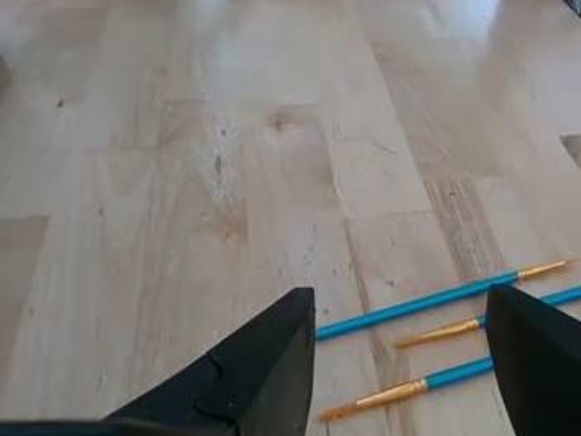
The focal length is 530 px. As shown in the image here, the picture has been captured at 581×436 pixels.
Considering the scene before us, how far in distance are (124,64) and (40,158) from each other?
9.6cm

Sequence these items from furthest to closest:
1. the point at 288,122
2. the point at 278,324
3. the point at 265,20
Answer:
the point at 265,20 > the point at 288,122 > the point at 278,324

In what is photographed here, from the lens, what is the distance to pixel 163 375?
0.211 m

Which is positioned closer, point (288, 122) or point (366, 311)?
point (366, 311)

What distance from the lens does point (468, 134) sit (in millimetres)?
308

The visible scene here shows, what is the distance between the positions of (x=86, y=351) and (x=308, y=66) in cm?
22.7

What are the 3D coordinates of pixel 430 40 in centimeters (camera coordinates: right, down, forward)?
(10.4, -13.1, 38.3)

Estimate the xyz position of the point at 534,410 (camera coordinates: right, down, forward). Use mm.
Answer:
(39, 31, 81)

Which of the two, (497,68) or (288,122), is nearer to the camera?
(288,122)

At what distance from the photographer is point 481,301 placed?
8.98 inches

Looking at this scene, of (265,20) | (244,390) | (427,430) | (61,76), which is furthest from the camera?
(265,20)

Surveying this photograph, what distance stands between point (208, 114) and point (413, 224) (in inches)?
5.58

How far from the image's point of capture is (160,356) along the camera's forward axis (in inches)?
8.53

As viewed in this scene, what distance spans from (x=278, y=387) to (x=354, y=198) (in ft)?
0.668

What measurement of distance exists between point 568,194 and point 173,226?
20.5cm

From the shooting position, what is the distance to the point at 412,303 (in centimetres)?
22.7

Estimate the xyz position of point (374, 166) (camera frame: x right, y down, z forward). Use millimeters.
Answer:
(47, -28, 290)

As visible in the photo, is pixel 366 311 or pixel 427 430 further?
pixel 366 311

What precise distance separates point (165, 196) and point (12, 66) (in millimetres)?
167

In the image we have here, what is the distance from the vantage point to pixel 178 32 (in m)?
0.391

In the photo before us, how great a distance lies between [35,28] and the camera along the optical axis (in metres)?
0.393

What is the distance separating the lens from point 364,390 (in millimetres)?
203

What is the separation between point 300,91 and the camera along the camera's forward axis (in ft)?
1.111
